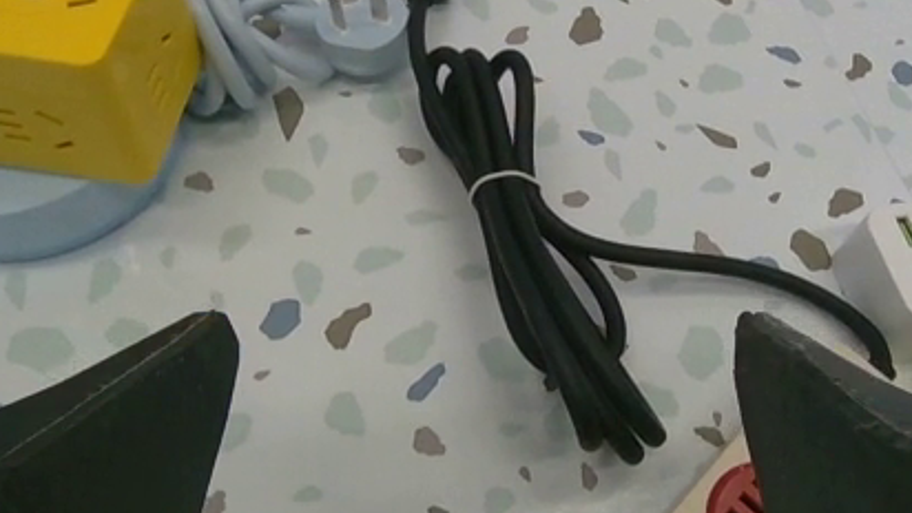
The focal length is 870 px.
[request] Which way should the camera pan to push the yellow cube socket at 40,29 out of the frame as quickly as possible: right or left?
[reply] right
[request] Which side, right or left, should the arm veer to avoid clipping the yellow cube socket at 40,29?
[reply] right
